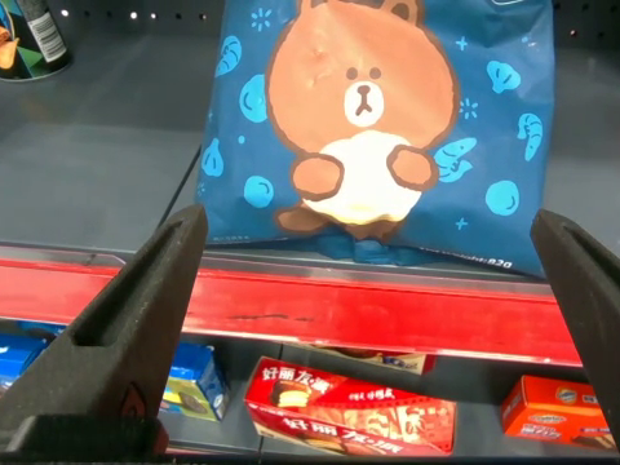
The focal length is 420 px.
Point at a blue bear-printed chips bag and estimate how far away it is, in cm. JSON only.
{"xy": [375, 146], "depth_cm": 19.0}
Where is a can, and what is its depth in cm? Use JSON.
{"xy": [10, 26], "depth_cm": 34.9}
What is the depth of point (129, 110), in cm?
34.6
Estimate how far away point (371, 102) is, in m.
0.188
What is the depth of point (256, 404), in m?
0.500
